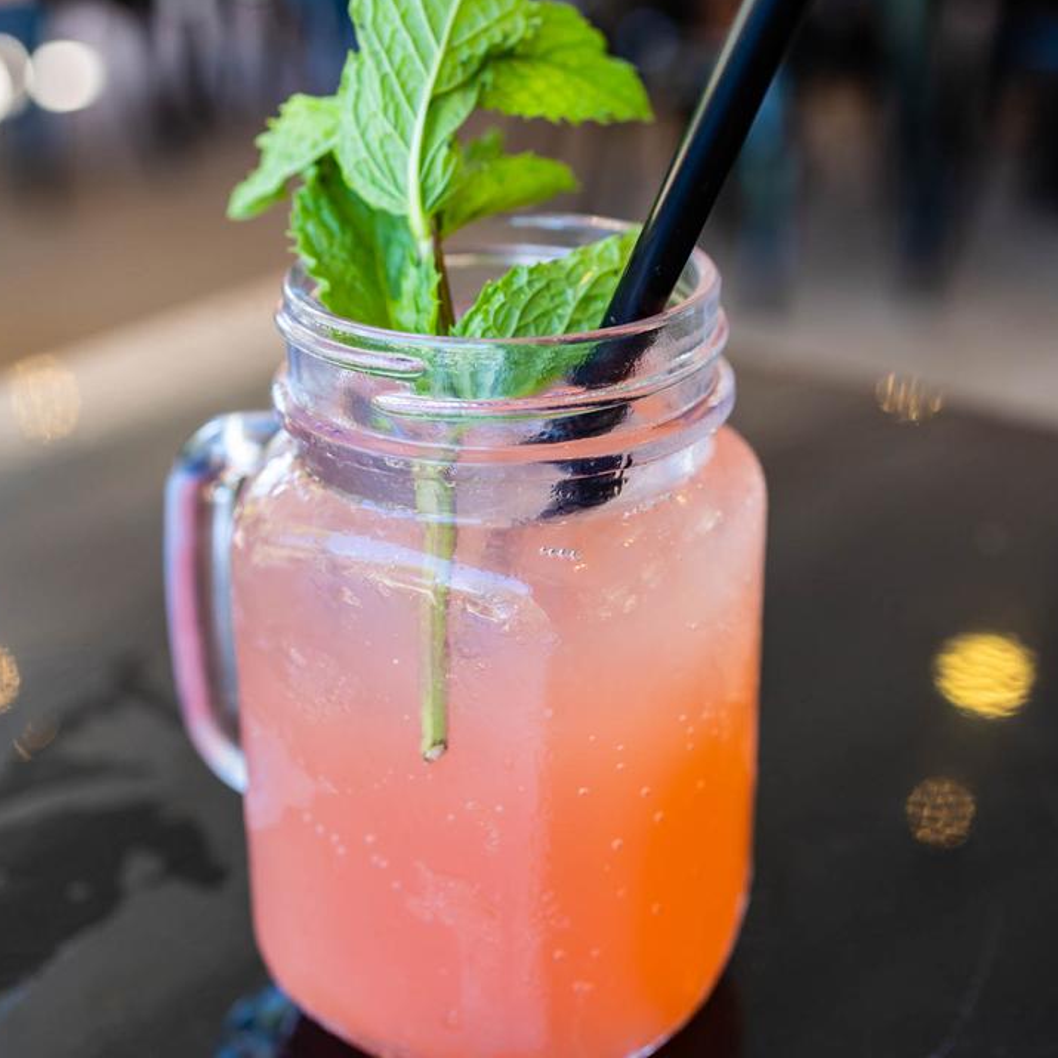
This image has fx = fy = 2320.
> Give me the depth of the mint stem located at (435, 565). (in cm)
35.0 centimeters.
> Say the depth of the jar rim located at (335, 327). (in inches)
13.7 inches.
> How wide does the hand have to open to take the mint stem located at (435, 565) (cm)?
0.3 centimeters.
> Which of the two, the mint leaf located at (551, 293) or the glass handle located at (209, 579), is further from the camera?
The glass handle.
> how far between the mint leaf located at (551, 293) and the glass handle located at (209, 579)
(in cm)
10.7 centimeters.
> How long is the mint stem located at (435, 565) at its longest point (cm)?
7.9 centimeters.
